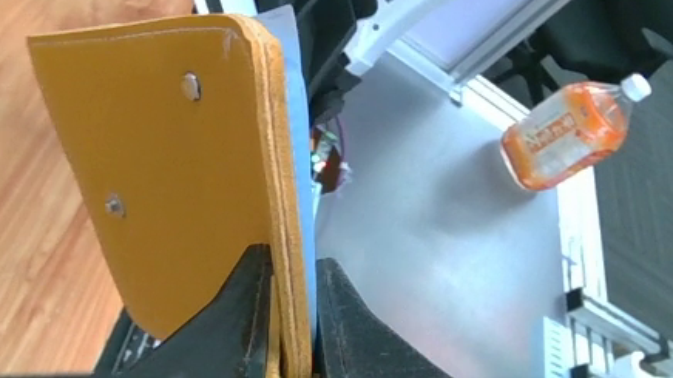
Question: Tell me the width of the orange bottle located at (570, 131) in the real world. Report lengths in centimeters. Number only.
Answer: 10.3

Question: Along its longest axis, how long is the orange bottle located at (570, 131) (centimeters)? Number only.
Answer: 19.9

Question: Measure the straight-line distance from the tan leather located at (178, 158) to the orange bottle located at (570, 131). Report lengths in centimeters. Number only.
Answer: 78.7

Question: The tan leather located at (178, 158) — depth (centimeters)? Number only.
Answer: 15.8

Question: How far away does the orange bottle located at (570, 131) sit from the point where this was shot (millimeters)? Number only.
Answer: 849

